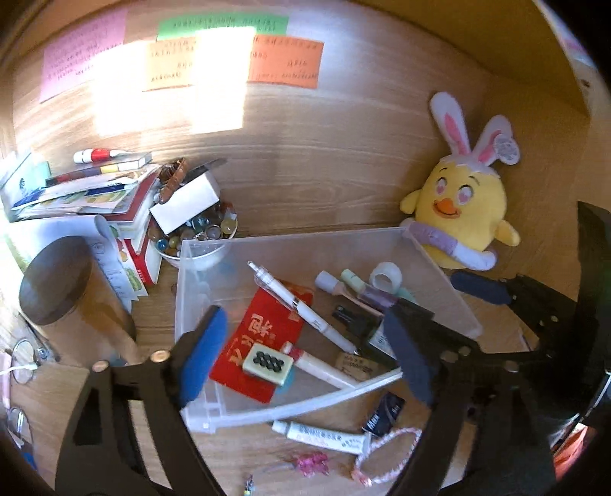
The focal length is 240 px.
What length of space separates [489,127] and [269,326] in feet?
1.41

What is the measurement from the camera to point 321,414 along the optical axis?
169 millimetres

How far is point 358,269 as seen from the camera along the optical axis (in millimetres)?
300

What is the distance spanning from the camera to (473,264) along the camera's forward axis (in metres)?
0.26

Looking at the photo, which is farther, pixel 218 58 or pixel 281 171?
pixel 281 171

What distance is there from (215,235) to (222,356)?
13.1 centimetres

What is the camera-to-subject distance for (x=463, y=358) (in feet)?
0.21

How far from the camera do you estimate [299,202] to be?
1.121 ft

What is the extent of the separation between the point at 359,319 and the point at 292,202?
19.6cm

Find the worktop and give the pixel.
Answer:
[248, 450]

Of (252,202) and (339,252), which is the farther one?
(252,202)

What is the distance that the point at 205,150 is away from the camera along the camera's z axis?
0.25 meters

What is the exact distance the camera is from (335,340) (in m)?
0.21

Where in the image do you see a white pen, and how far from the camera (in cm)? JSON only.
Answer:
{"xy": [302, 305], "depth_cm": 20.7}

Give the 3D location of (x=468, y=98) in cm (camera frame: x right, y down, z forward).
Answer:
(28.2, -25.6, 27.0)

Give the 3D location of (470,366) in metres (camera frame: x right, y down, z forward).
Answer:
(0.059, 0.043, 0.060)

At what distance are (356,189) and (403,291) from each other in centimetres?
17.4

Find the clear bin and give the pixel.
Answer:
(439,275)

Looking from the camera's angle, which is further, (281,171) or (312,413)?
(281,171)

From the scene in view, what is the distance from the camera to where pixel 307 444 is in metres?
0.15
